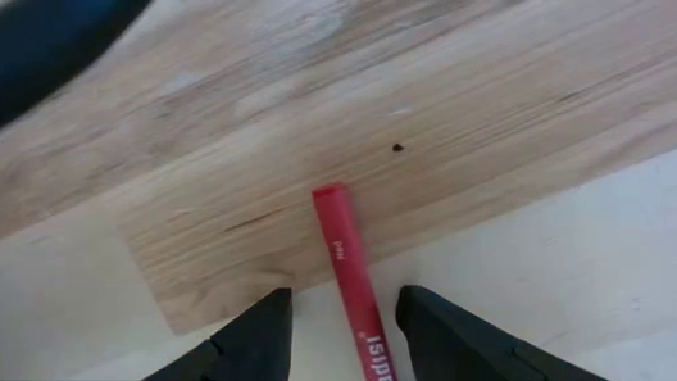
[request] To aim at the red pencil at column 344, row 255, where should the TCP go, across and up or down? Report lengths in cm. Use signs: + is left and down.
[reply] (0.4, -1.9)
